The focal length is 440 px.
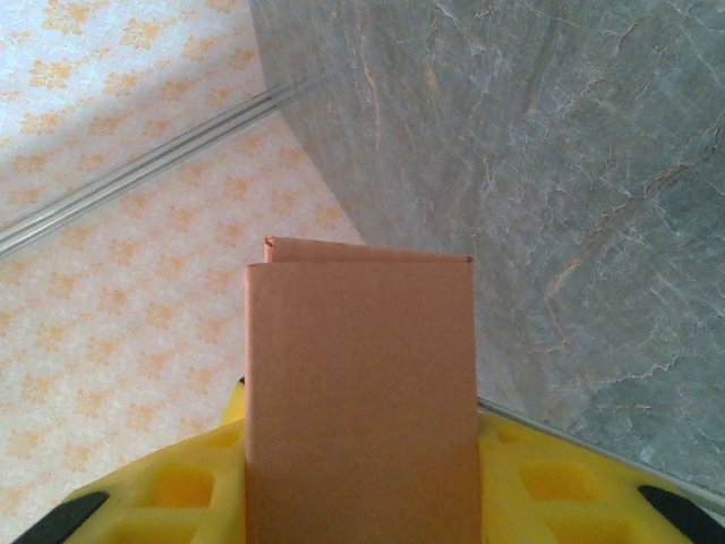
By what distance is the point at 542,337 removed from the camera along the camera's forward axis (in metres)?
0.414

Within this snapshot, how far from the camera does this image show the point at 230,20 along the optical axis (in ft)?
2.155

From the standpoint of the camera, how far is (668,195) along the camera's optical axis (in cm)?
20.8

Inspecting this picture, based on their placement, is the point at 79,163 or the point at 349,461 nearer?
the point at 349,461

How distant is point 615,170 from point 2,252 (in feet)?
3.204

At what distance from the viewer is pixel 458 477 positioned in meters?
0.076

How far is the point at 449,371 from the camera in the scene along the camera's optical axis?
7.7cm

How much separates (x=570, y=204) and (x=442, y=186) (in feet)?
0.534

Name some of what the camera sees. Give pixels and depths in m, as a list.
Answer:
- wall (113, 227): 0.843 m
- box (357, 385): 0.074 m
- table (544, 170): 0.277 m

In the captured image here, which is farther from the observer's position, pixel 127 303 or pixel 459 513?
pixel 127 303

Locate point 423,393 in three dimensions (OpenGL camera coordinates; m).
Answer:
(0.010, -0.021, -0.076)

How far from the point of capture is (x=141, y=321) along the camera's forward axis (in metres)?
0.826

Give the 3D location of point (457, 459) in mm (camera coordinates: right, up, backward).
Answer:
(16, -33, -76)

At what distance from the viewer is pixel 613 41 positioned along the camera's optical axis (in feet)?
0.621

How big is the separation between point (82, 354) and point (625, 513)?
3.086ft

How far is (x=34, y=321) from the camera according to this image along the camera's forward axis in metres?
0.803

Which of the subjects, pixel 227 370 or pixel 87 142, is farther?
pixel 227 370

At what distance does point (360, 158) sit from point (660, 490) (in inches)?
22.02
